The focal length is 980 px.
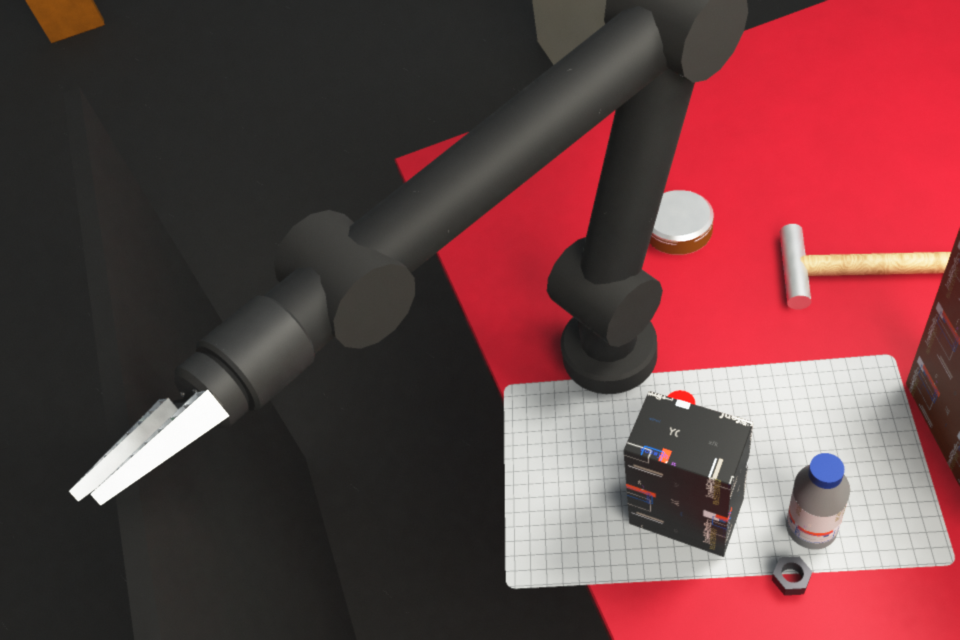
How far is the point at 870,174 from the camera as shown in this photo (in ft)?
4.10

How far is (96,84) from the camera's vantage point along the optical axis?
2.74 metres

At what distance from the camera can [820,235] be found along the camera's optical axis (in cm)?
120.2

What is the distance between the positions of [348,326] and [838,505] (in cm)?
47.7

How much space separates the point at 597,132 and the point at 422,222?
2.057 feet

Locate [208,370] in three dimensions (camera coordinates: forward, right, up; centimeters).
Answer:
(74.0, -20.5, -3.8)

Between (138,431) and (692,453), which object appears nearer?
(138,431)

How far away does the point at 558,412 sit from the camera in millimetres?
1109

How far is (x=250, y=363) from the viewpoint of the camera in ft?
2.45

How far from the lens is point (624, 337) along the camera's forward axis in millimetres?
1037

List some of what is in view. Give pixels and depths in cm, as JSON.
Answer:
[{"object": "hammer", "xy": [844, 265], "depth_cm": 114.2}, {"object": "nut", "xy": [796, 566], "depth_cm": 95.1}]

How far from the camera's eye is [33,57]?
2.87m

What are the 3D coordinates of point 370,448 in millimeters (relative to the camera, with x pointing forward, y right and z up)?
(1886, -211, -248)

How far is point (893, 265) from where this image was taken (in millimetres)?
1133

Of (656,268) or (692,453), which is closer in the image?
(692,453)

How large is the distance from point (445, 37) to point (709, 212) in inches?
62.67

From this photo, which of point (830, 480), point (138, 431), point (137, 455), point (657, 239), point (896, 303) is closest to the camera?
point (137, 455)

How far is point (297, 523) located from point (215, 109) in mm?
1442
